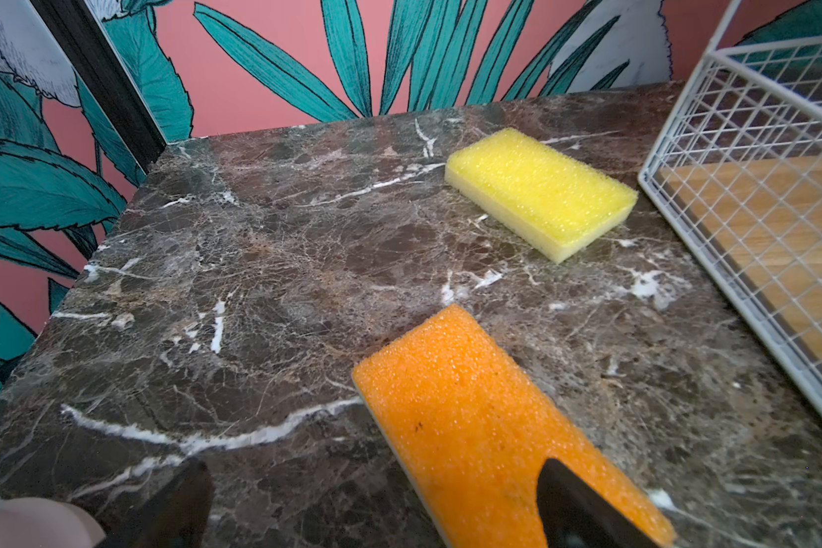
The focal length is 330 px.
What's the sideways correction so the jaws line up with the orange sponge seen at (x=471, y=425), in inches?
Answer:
Right: 1.7 inches.
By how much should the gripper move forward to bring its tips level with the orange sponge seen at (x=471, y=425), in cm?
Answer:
4.0 centimetres.
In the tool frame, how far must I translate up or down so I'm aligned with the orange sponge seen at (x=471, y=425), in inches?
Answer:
Down: 1.0 inches.
